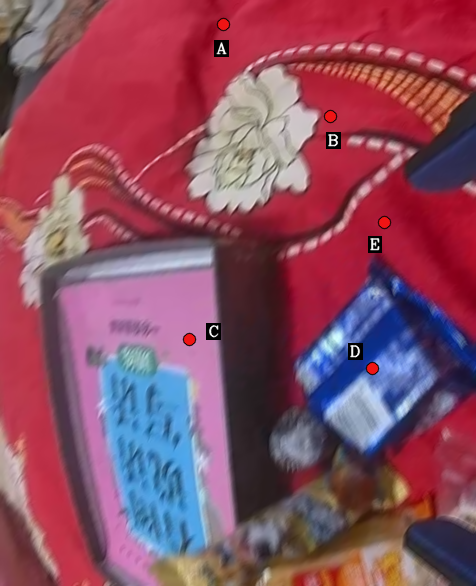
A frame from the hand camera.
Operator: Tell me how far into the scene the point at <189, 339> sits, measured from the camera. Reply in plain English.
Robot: Around 9 inches.
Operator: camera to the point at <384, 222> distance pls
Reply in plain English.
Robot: I'd say 6 inches.
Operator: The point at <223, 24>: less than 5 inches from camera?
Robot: Nope.
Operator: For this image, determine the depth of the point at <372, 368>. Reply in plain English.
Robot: About 5 inches from the camera.
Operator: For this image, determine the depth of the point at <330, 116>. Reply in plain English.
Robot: Approximately 6 inches.
